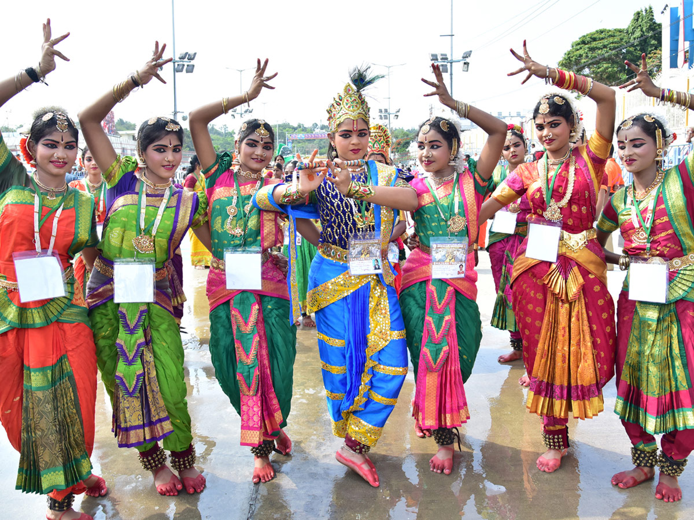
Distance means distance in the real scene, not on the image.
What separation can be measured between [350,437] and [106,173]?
199 centimetres

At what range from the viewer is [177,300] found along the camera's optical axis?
3439 millimetres

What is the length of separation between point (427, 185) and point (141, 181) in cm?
162

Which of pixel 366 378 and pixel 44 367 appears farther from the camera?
pixel 366 378

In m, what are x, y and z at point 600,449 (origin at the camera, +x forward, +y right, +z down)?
(3.40, 1.57, 1.17)

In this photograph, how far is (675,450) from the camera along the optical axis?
9.37 feet

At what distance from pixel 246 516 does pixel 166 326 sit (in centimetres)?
107

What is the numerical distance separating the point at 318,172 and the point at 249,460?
1797 mm

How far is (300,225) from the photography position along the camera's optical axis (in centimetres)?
331

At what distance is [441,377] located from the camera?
10.4ft

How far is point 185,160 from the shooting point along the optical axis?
42.9 m

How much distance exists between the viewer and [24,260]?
254cm

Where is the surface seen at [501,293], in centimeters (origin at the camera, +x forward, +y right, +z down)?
(504, 141, 30)

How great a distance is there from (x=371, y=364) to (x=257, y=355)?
645mm

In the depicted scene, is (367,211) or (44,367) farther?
(367,211)

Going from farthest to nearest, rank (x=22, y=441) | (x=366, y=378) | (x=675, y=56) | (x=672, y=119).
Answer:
(x=675, y=56), (x=672, y=119), (x=366, y=378), (x=22, y=441)

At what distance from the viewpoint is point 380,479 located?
10.2 ft

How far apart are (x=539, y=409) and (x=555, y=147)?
152 cm

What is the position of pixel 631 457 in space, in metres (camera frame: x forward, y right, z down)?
(3.27, 1.69, 1.18)

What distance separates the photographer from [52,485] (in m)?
2.62

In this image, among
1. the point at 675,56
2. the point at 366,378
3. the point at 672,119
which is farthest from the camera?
the point at 675,56

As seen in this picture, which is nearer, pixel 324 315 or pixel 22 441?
pixel 22 441

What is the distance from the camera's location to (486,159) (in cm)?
325
